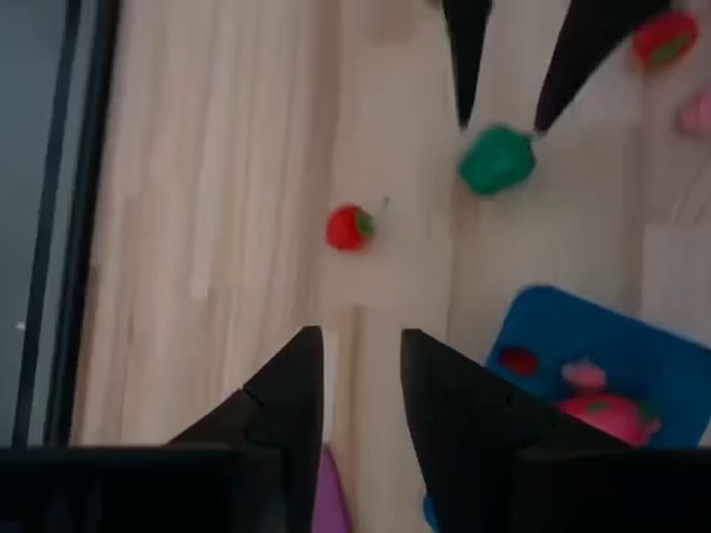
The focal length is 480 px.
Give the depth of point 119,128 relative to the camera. 522 millimetres.
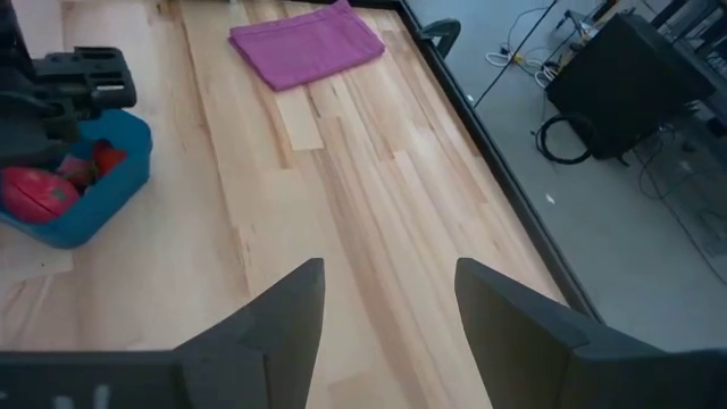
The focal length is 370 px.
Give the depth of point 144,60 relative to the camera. 456 millimetres.
